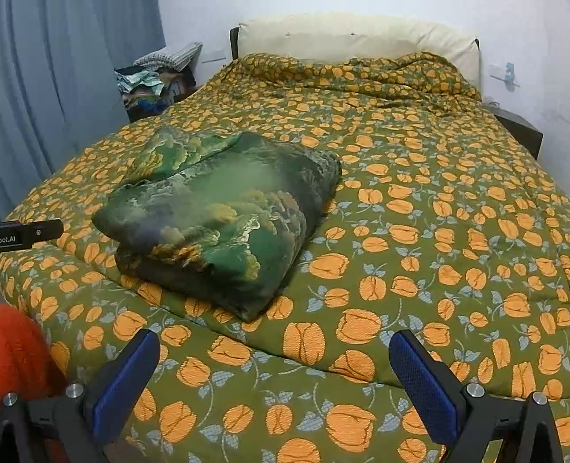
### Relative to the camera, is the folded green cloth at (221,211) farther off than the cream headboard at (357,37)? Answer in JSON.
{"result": false}

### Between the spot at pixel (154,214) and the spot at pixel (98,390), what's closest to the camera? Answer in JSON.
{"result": "spot at pixel (98,390)"}

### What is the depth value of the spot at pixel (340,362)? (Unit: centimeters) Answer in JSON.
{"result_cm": 25.9}

